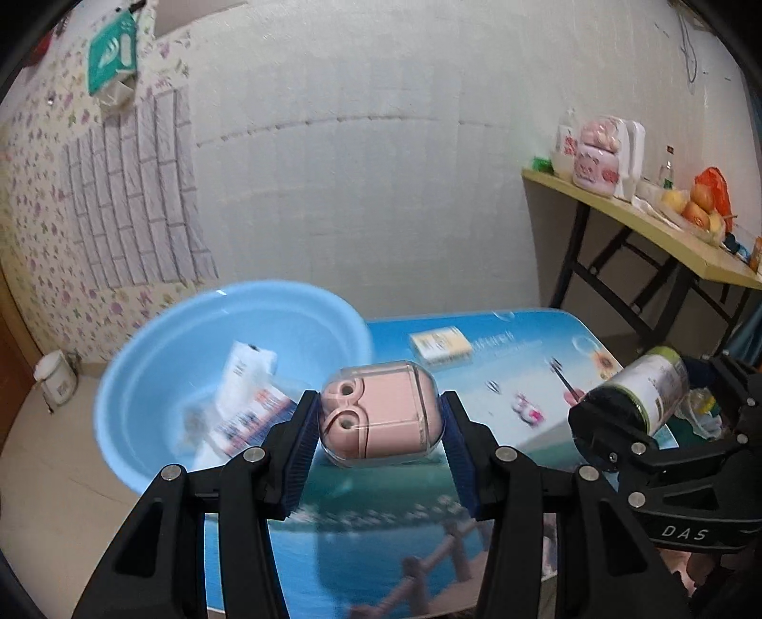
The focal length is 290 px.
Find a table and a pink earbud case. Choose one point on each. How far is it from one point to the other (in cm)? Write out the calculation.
Table: at (362, 548), depth ≈ 17.2 cm
Pink earbud case: at (381, 412), depth ≈ 10.0 cm
Offset across the image ≈ 13.7 cm
Depth offset = 17.2 - 10.0 = 7.2 cm
Total distance = √(offset across the image² + depth offset²) = √(13.7² + 7.2²) = 15.5 cm
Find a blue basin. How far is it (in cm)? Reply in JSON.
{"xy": [157, 381], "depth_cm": 24.0}
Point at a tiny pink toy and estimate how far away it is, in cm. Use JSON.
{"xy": [526, 413], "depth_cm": 25.7}
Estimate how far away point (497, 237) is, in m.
0.799
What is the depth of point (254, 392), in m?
0.280
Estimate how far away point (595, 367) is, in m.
0.324
